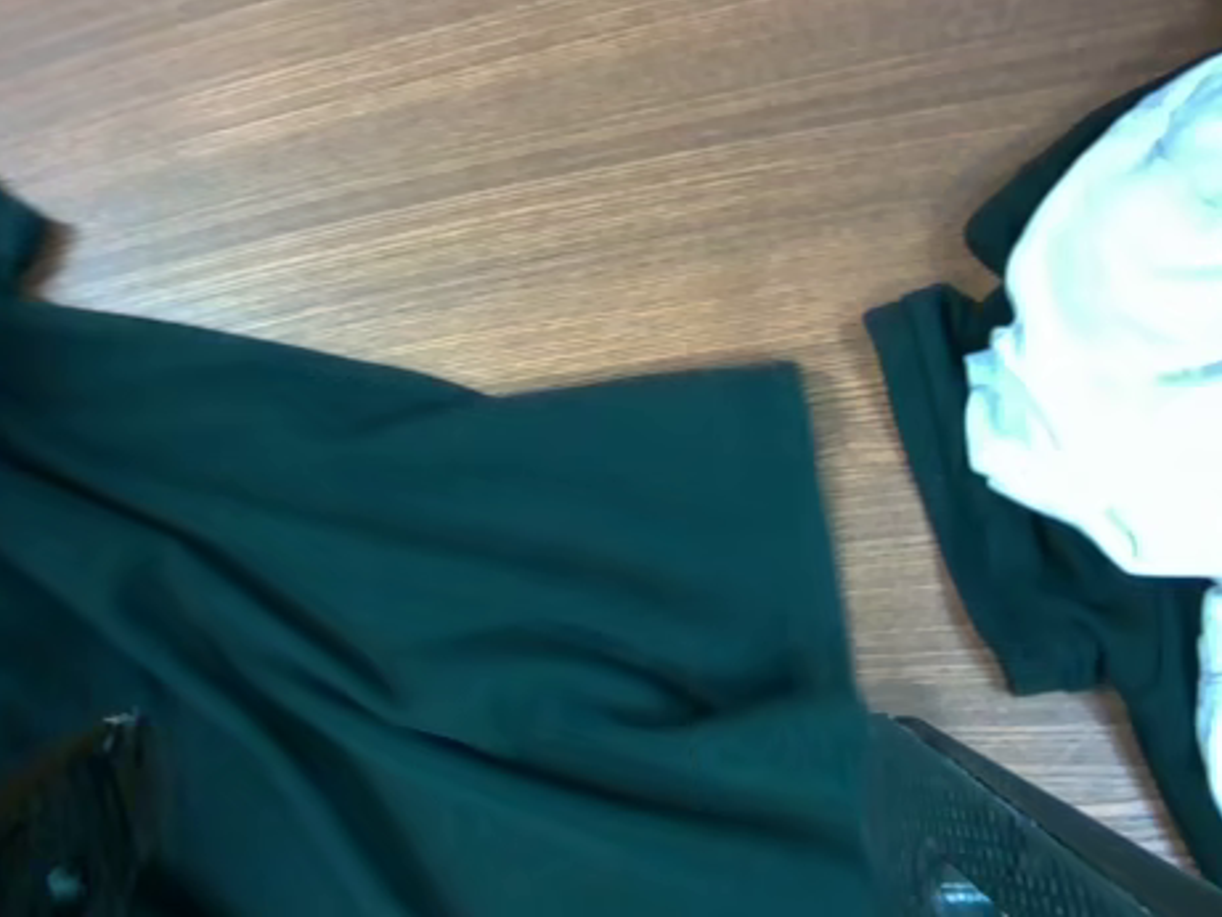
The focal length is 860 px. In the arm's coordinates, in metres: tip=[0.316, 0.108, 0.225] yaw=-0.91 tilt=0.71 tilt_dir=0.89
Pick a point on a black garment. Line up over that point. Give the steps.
Black garment: pixel (454, 608)
Going straight down, the gripper lands at: (630, 690)
Offset right in the picture ≈ -0.068 m
Offset up in the picture ≈ 0.030 m
Picture right, in the arm's axes = (cos(yaw), sin(yaw)) = (cos(-0.91), sin(-0.91)) = (0.614, -0.790)
Picture up, in the arm's axes = (-sin(yaw), cos(yaw)) = (0.790, 0.614)
Move = offset right × picture right + offset up × picture up = -0.068 × (0.614, -0.790) + 0.030 × (0.790, 0.614) = (-0.018, 0.072) m
New position = tip + move = (0.316, 0.108) + (-0.018, 0.072) = (0.298, 0.180) m
Distance to move = √((-0.018)² + 0.072²) = 0.074 m
Lined up before moving (within 0.02 m)? 0.074 ≥ 0.02, so no
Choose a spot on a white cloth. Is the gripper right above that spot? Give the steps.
White cloth: pixel (1167, 385)
Going straight down, the gripper lands at: (630, 690)
Offset right in the picture ≈ 0.180 m
Offset up in the picture ≈ 0.100 m
Picture right, in the arm's axes = (cos(yaw), sin(yaw)) = (cos(-0.91), sin(-0.91)) = (0.614, -0.790)
Picture up, in the arm's axes = (-sin(yaw), cos(yaw)) = (0.790, 0.614)
Move = offset right × picture right + offset up × picture up = 0.180 × (0.614, -0.790) + 0.100 × (0.790, 0.614) = (0.190, -0.081) m
New position = tip + move = (0.316, 0.108) + (0.190, -0.081) = (0.506, 0.027) m
Distance to move = √(0.190² + (-0.081)²) = 0.207 m
Lined up (within 0.02 m)? 0.207 ≥ 0.02, so no
